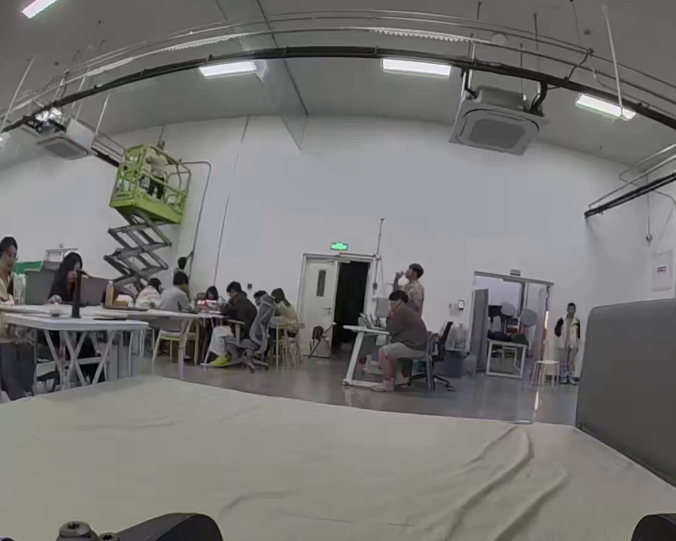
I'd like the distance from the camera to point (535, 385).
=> about 18.5 ft
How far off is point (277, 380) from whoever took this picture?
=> about 14.4 ft
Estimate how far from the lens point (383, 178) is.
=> about 24.9 ft
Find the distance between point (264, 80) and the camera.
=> about 18.9 ft
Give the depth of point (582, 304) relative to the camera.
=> about 21.1 ft
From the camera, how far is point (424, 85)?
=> about 20.9 ft
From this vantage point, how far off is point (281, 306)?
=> about 19.6 ft
